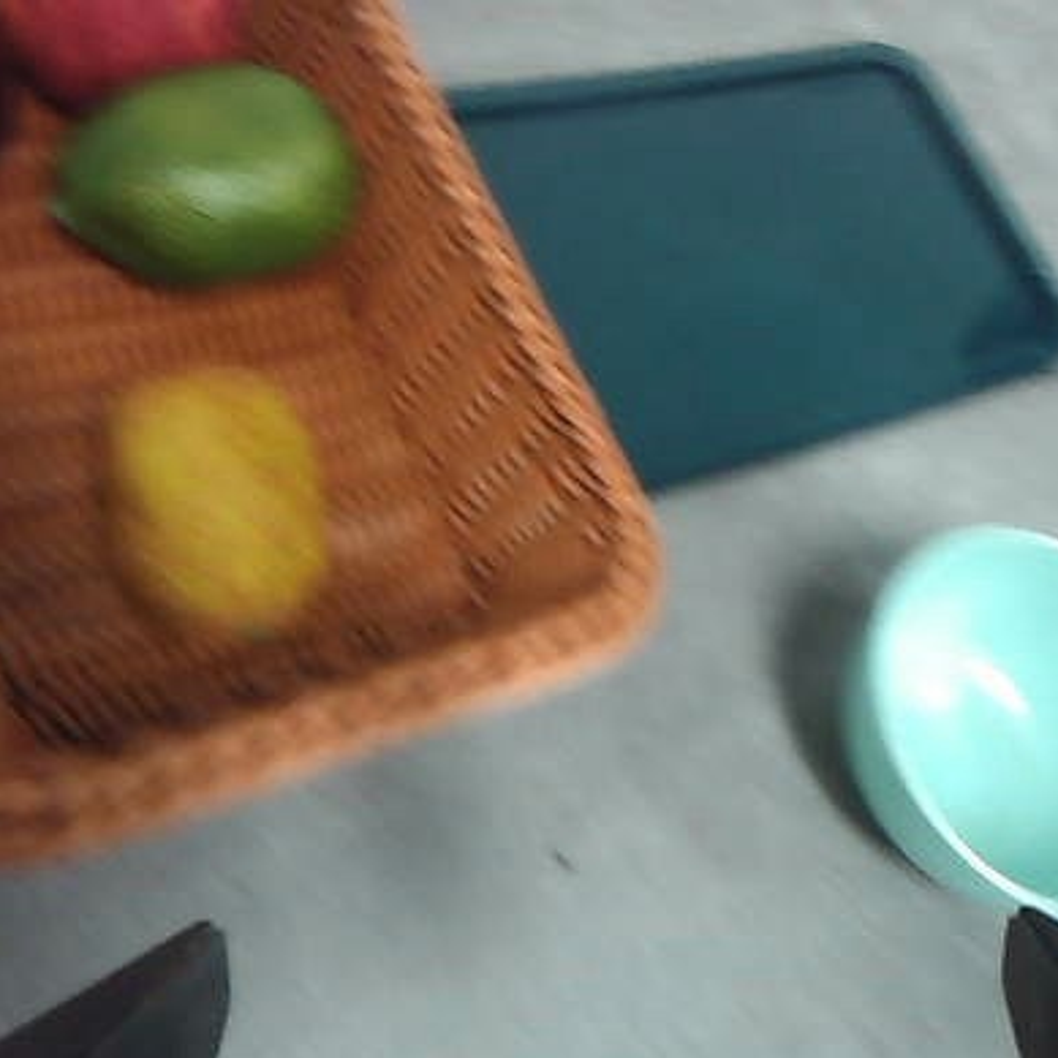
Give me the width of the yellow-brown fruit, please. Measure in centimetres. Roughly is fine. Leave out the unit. 5
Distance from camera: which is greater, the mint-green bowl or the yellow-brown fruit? mint-green bowl
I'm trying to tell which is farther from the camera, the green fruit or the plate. plate
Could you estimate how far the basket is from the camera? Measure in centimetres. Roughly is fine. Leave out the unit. 35
